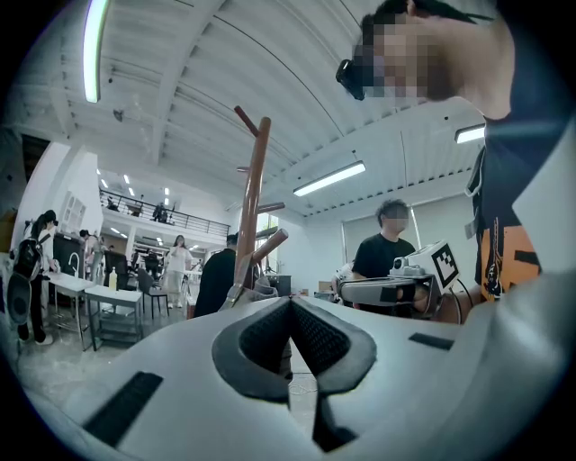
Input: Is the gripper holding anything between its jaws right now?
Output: No, the gripper doesn't appear to be holding anything between its dark jaws.
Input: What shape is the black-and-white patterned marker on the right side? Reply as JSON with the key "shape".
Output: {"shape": "square"}
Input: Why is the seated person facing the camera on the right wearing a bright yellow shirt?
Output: The shirt that person is wearing is actually black or very dark, not bright yellow.
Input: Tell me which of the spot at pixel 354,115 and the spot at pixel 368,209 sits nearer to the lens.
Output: Closer: the spot at pixel 354,115
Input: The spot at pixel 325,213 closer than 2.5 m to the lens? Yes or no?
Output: no
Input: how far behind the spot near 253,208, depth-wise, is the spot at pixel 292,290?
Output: 4.10 m, approximately.
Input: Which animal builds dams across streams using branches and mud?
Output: The beaver
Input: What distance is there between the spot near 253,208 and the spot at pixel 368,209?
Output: I get 3.56 m.
